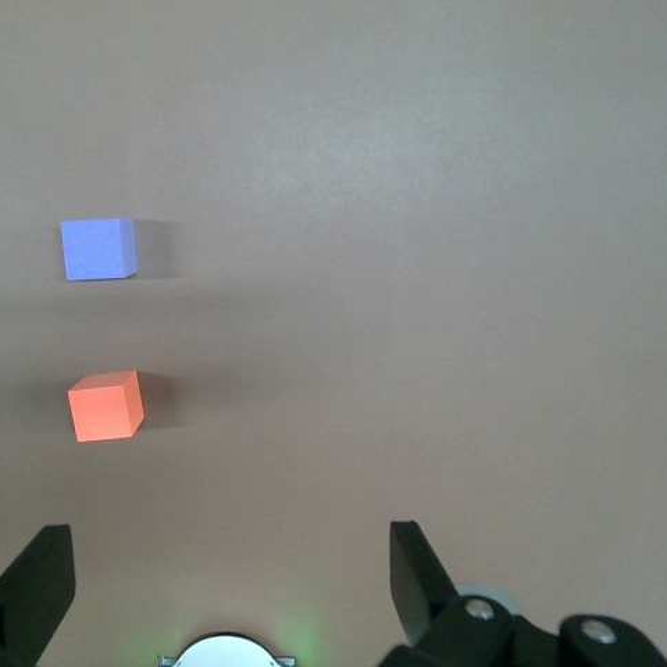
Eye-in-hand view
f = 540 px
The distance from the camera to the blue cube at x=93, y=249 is 22 in.
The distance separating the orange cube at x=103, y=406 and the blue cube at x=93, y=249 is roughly 7 in.
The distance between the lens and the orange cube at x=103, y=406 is 23 in.
